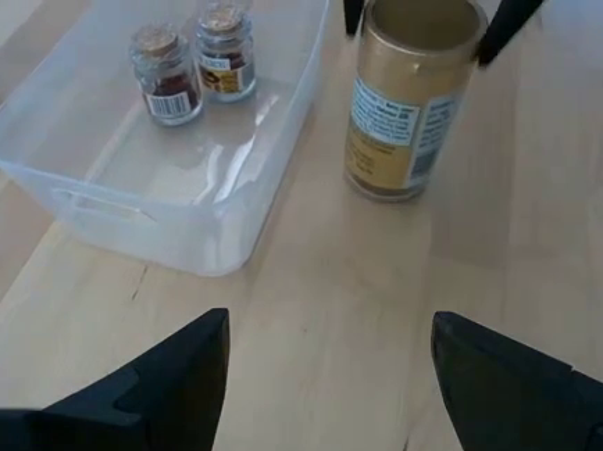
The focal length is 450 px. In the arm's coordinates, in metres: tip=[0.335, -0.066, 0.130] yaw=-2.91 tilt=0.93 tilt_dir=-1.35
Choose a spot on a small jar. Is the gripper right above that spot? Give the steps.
Small jar: at (159, 50)
Going straight down, the gripper lands at: (299, 443)
Error right in the picture ≈ -0.085 m
Error up in the picture ≈ 0.219 m
Picture right, in the arm's axes = (cos(yaw), sin(yaw)) = (cos(-2.91), sin(-2.91)) = (-0.973, -0.230)
Picture up, in the arm's axes = (-sin(yaw), cos(yaw)) = (0.230, -0.973)
Move = error right · picture right + error up · picture up = -0.085 · (-0.973, -0.230) + 0.219 · (0.230, -0.973) = (0.133, -0.194) m
Goal = tip + move = (0.335, -0.066) + (0.133, -0.194) = (0.468, -0.260) m
Distance to move = √(0.133² + (-0.194)²) = 0.235 m
Lined up (within 0.02 m)? 0.235 ≥ 0.02, so no
